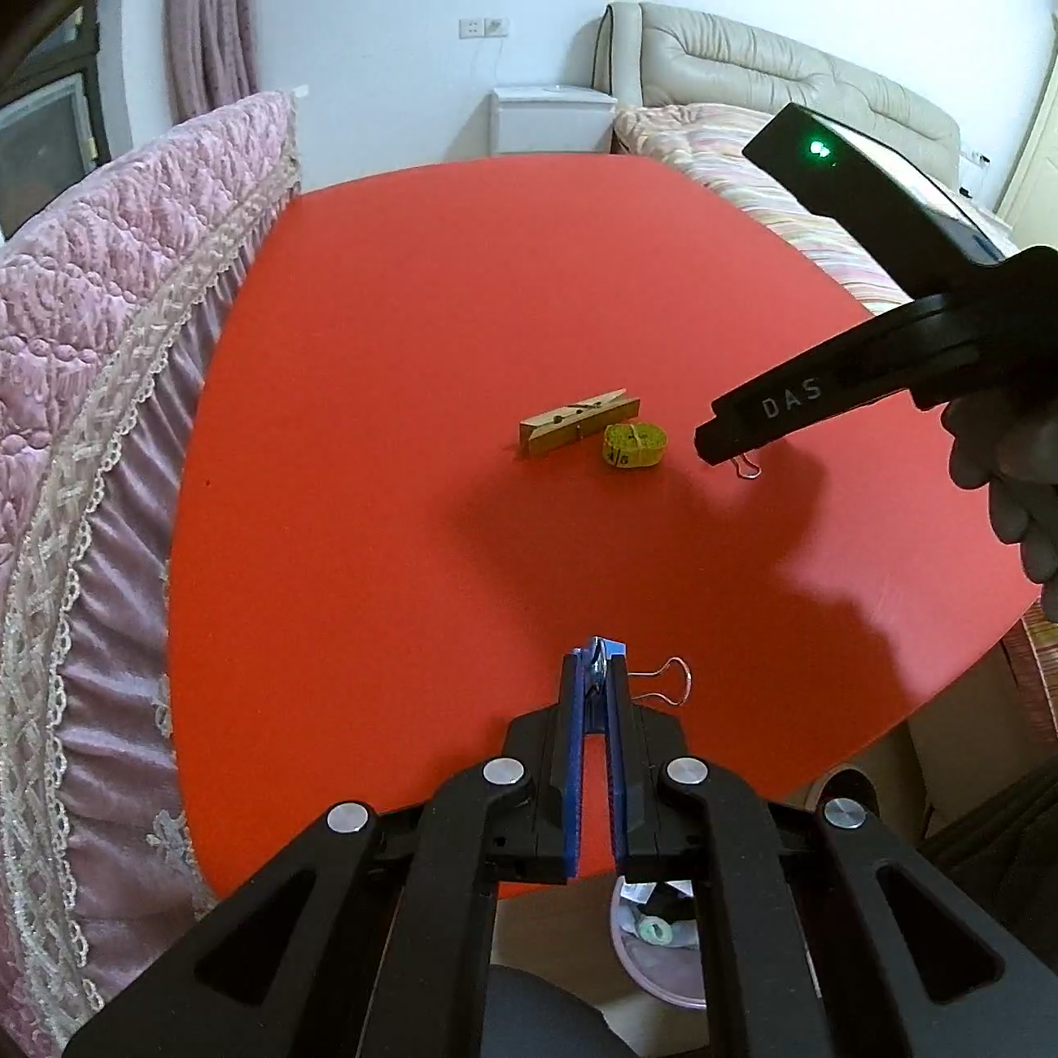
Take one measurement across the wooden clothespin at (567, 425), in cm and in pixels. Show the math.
True size ≈ 6.3 cm
Edge pixels: (519, 442), (640, 400)
Size in pixels = √((640 - 519)² + (442 - 400)²) = 128 px
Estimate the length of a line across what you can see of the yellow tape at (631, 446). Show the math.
True size ≈ 2.9 cm
Edge pixels: (603, 445), (665, 445)
Size in pixels = 665 - 603 = 62 px
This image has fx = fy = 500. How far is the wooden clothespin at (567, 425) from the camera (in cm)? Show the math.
Distance from the camera = focal length × true size / size in pixels = 500 × 6.3 / 128 = 24.6 cm
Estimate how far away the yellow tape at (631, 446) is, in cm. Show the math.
Distance from the camera = focal length × true size / size in pixels = 500 × 2.9 / 62 = 23.4 cm
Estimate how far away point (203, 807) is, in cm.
13.0
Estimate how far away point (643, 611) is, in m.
0.196
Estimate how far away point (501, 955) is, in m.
0.458
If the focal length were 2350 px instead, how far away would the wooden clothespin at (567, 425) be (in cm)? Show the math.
Distance from the camera = focal length × true size / size in pixels = 2350 × 6.3 / 128 = 115.7 cm
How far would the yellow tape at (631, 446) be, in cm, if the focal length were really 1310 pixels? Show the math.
Distance from the camera = focal length × true size / size in pixels = 1310 × 2.9 / 62 = 61.3 cm
